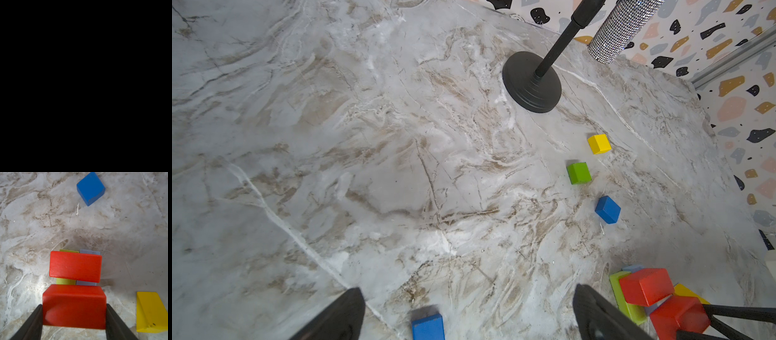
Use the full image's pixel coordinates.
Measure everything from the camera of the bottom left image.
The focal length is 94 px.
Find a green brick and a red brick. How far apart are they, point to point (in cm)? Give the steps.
Green brick: at (65, 281), depth: about 12.2 cm
Red brick: at (75, 266), depth: about 10.7 cm
Difference in the image plane: about 2.2 cm
Depth difference = 12.2 - 10.7 = 1.5 cm
Distance = sqrt(difference in the image plane^2 + depth difference^2) = sqrt(2.2^2 + 1.5^2) = 2.7 cm
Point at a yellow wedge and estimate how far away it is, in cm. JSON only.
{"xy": [152, 311], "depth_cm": 12.4}
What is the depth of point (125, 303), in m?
0.146
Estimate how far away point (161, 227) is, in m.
0.136
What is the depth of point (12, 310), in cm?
16.9
